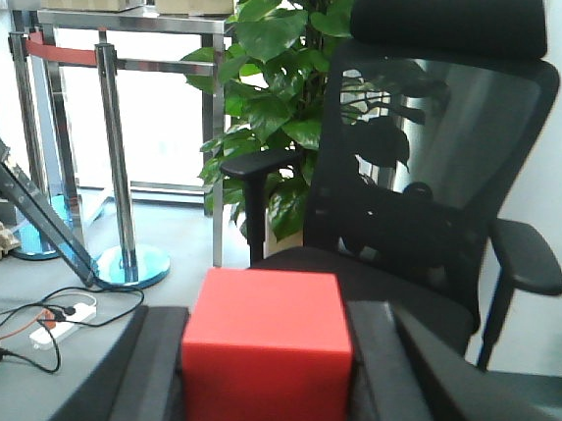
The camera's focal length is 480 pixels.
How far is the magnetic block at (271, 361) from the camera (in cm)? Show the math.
Actual size ≈ 3.0 cm
Edge pixels: (181, 361), (352, 361)
Apparent size = 352 − 181 = 171 px
Distance from the camera = focal length × actual size ÷ apparent size = 480 × 3.0 ÷ 171 = 8.4 cm
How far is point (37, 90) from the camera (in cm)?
206.3
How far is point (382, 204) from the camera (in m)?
1.149
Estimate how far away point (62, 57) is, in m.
1.590
